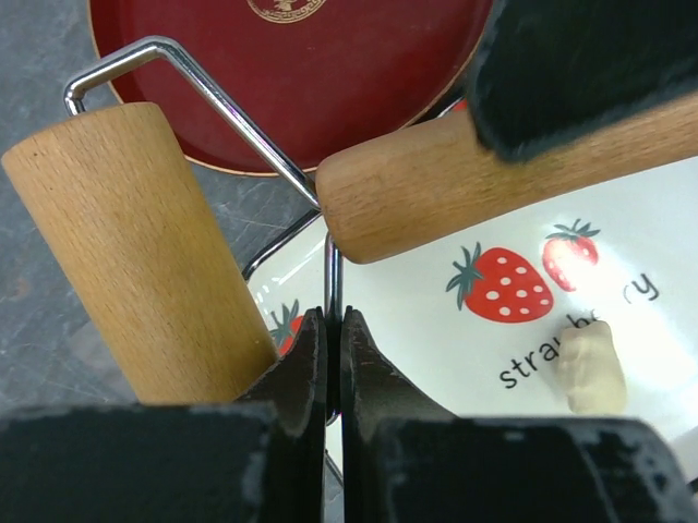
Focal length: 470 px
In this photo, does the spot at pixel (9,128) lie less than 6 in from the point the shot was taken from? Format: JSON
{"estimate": false}
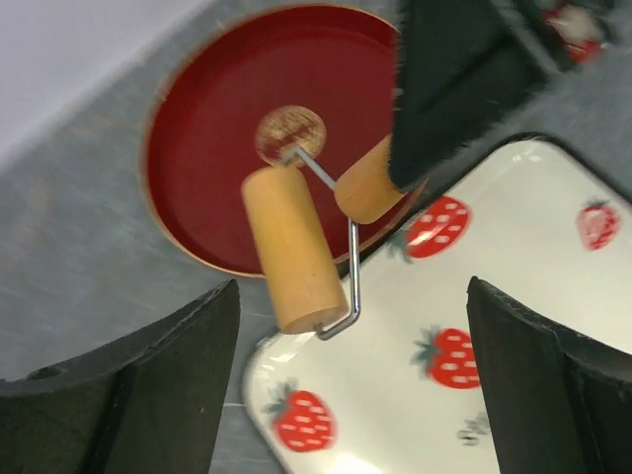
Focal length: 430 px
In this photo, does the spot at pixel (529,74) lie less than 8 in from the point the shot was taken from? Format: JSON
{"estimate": true}
